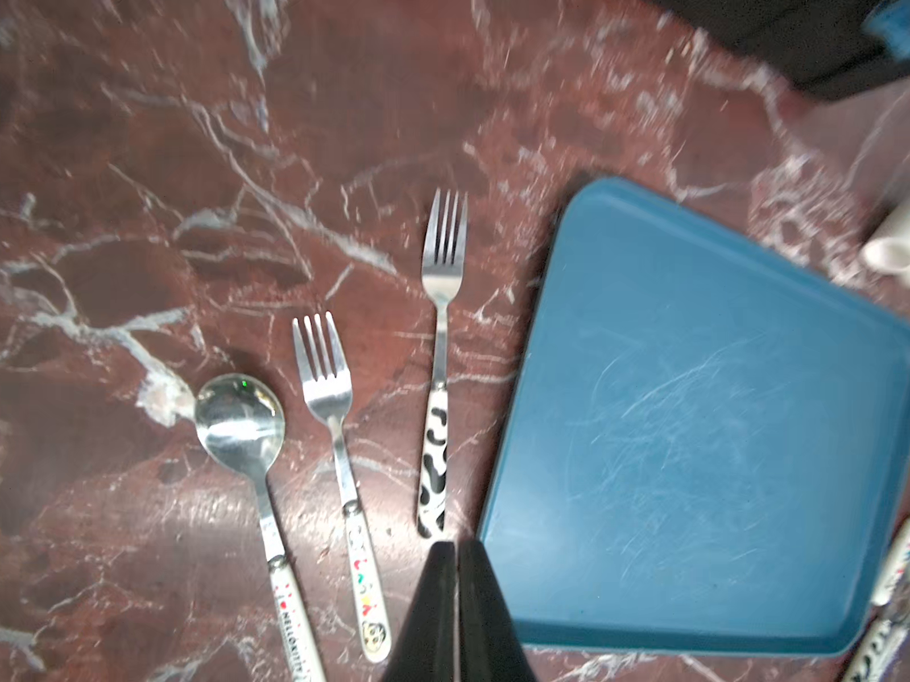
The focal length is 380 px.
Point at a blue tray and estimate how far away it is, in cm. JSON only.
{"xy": [697, 489], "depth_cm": 27.0}
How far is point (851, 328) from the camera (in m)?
0.308
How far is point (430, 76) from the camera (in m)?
0.203
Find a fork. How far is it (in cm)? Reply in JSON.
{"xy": [446, 233], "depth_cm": 21.2}
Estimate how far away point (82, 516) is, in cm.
17.4
